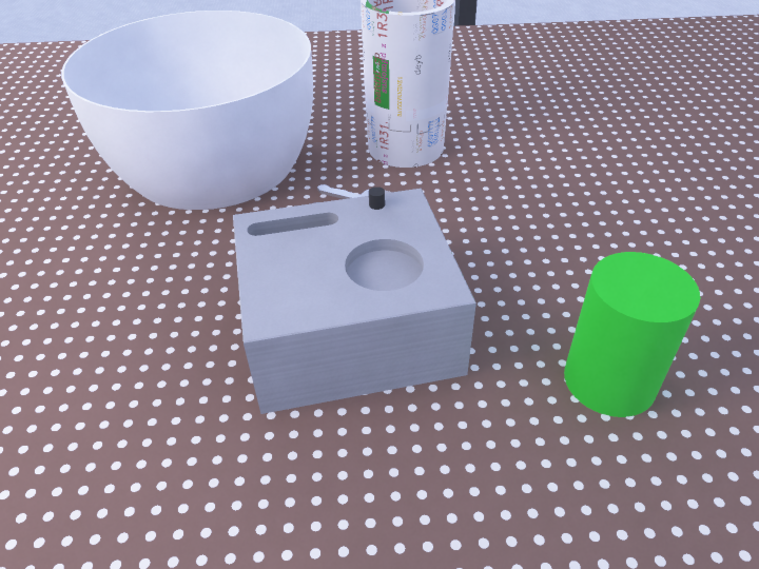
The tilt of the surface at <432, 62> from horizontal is 89 deg.
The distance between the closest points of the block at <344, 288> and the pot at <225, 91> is 2.3 inches.
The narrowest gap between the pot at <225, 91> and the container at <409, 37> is 1.3 inches.
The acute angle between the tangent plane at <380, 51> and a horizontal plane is 89 deg.
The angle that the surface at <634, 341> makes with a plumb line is 0 deg.
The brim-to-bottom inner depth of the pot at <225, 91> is 2.9 inches.
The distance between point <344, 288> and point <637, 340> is 4.7 inches.
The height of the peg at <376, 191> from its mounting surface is 0.3 inches.
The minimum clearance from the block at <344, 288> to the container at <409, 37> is 3.7 inches.
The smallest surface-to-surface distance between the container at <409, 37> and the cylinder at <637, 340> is 7.0 inches.
